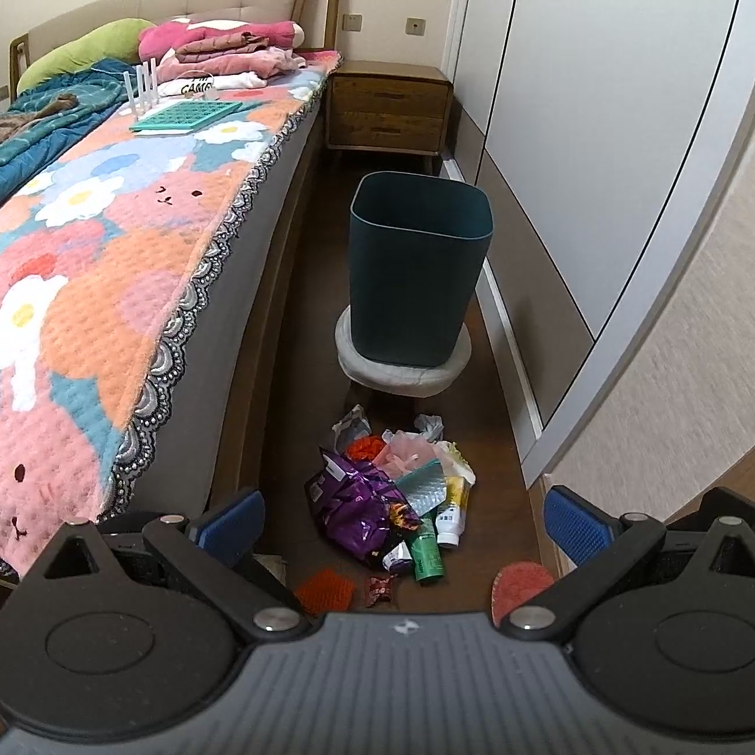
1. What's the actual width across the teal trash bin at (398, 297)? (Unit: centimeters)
19.8cm.
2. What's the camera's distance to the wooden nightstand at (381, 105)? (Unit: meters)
1.427m.
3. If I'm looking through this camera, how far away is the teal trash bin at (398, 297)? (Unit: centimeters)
66.4cm.
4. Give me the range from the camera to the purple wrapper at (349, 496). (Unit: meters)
0.698m.
